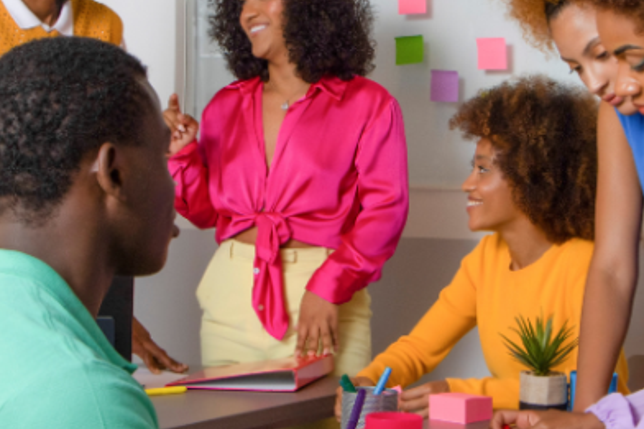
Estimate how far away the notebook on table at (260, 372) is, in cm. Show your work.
Endpoints: (165, 386), (333, 364)
Actual size ≈ 31.4 cm
Size in pixels = √((333 - 165)² + (386 - 364)²) = 169 px
Focal length ≈ 1130 px
Depth = focal length · actual size / size in pixels = 1130 · 31.4 / 169 = 210.0 cm
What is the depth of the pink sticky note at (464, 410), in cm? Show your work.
Endpoints: (427, 406), (493, 411)
Actual size ≈ 11.0 cm
Size in pixels = √((493 - 427)² + (411 - 406)²) = 66 px
Depth = focal length · actual size / size in pixels = 1130 · 11.0 / 66 = 188.3 cm
